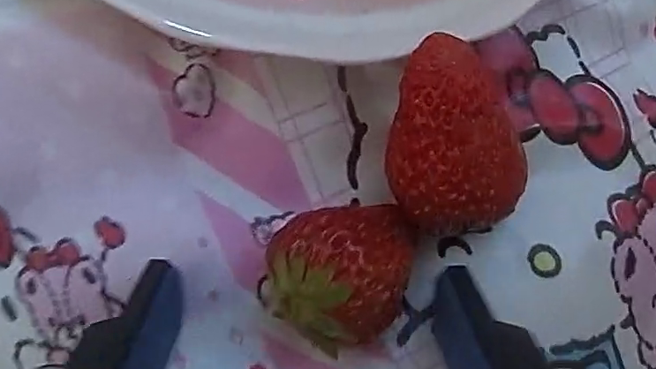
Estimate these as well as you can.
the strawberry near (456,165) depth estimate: 0.115 m
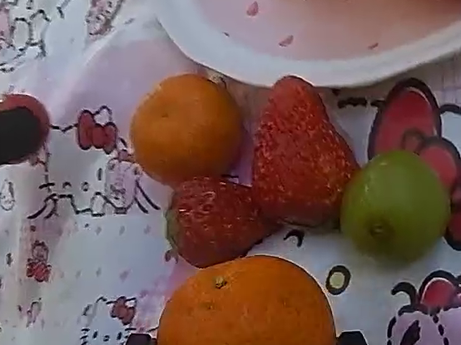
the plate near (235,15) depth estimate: 0.211 m
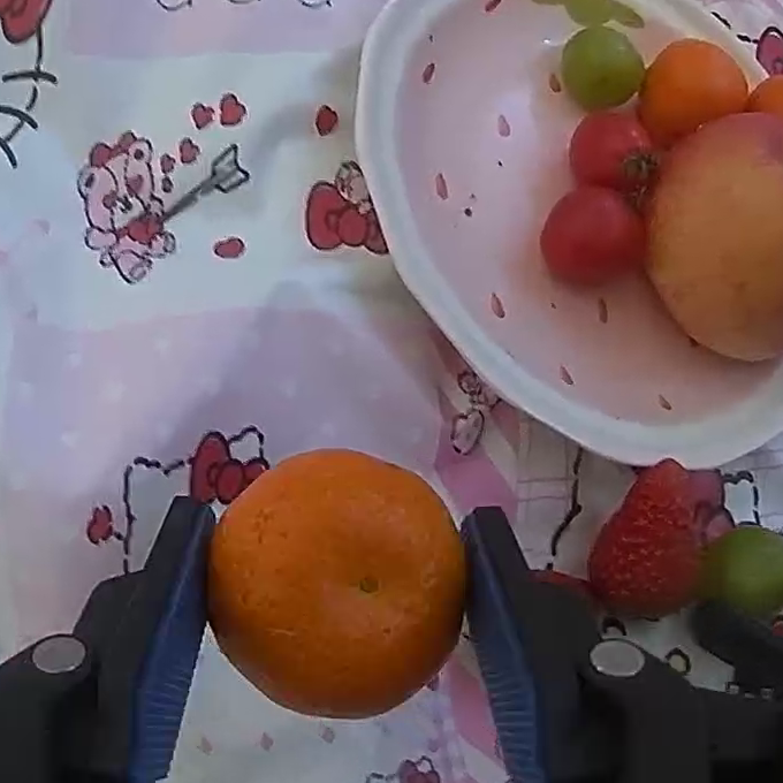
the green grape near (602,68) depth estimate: 0.228 m
